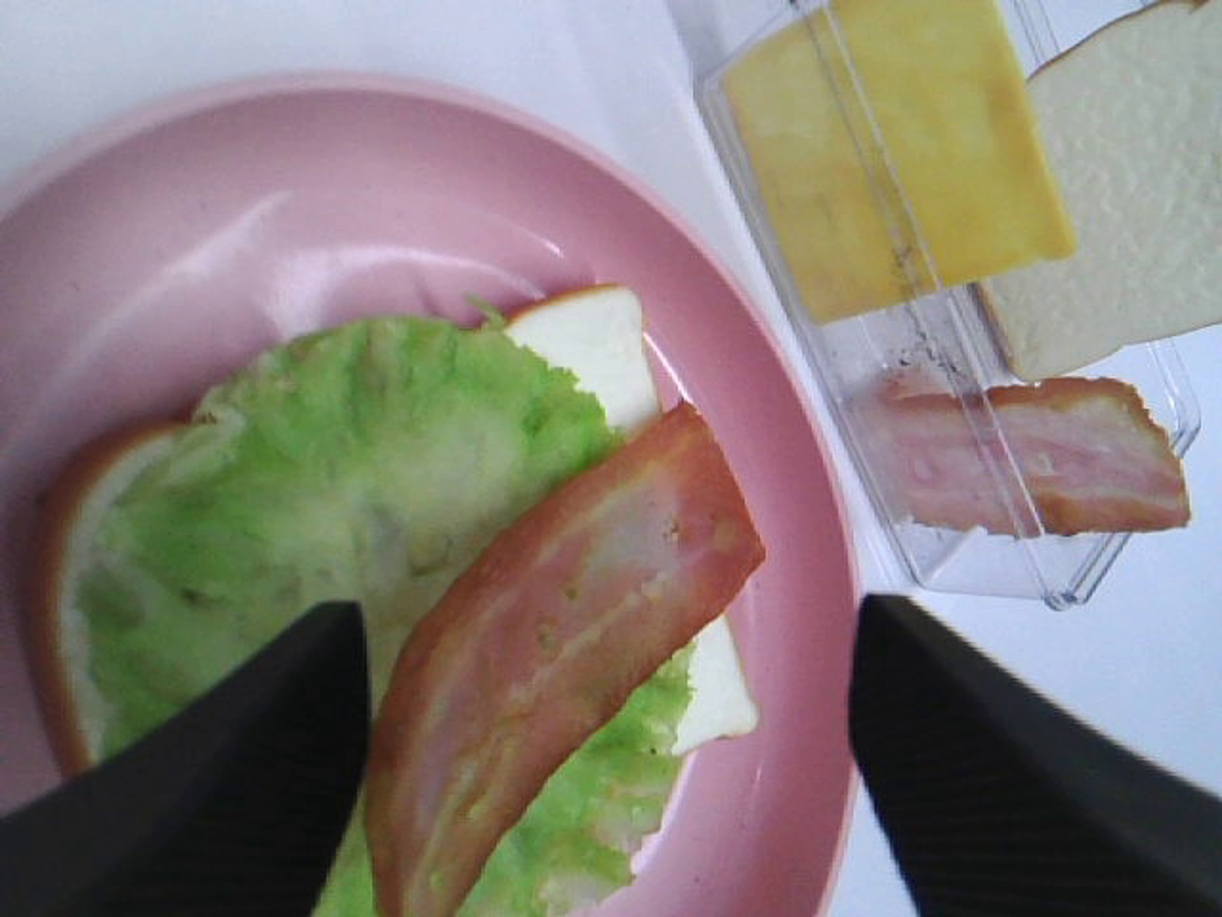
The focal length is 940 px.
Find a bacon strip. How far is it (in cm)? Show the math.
Position in the image: (587, 593)
Endpoints: (453, 586), (604, 721)
Size in the image = √((604 - 453)² + (721 - 586)²) = 203 px
Physical size ≈ 3.8 cm
Depth = focal length · physical size / size in the image = 940 · 3.8 / 203 = 17.6 cm
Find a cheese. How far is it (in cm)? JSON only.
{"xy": [936, 65], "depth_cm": 22.7}
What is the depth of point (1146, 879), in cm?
6.2
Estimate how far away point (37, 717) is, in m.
0.15
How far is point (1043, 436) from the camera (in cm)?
24.7
